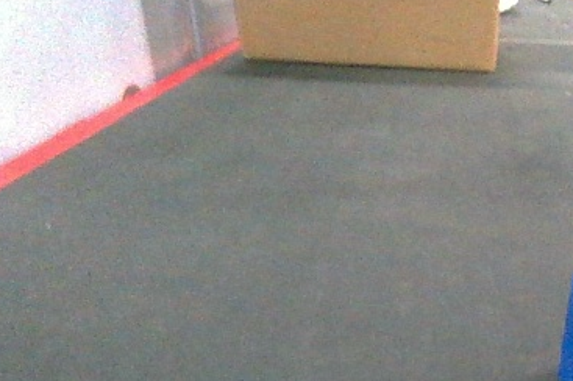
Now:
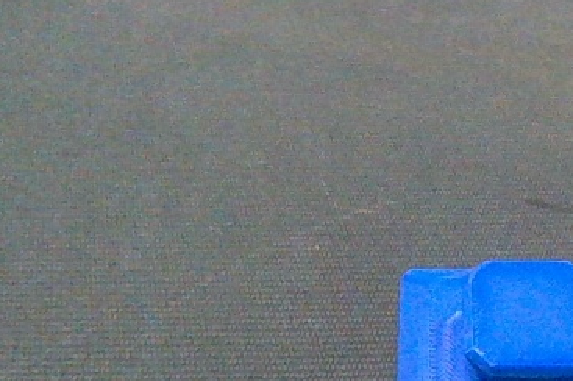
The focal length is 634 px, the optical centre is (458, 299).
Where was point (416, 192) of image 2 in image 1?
[558, 282]
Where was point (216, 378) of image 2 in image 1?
[480, 343]
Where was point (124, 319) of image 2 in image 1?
[430, 322]
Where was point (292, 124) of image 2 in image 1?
[487, 254]
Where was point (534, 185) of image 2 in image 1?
out of view
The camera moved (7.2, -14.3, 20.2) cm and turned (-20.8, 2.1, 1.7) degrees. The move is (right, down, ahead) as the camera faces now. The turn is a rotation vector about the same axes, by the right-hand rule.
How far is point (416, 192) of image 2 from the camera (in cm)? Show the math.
In image 1: (558, 282)
Lens distortion: small
With the camera's turn undone = (558, 282) rotated by (20.8, -2.1, -1.7) degrees = (537, 36)
Parallax in y = 36 - 192 = -156 px
Pixels from centre = 36 - 299 = -263 px
Depth = (focal length * move down - pixels from centre * move ahead) / parallax = (634 * (-14.3) - (-263) * 20.2) / (-156) = (-9066.2 - (-5312.6)) / (-156) = -3753.6 / (-156) = 24.1 cm
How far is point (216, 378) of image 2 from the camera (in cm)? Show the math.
In image 1: (480, 343)
Lens distortion: small
With the camera's turn undone = (480, 343) rotated by (20.8, -2.1, -1.7) degrees = (455, 107)
Parallax in y = 107 - 378 = -271 px
Pixels from centre = 107 - 299 = -192 px
Depth = (focal length * move down - pixels from centre * move ahead) / parallax = (634 * (-14.3) - (-192) * 20.2) / (-271) = (-9066.2 - (-3878.4)) / (-271) = -5187.8 / (-271) = 19.1 cm
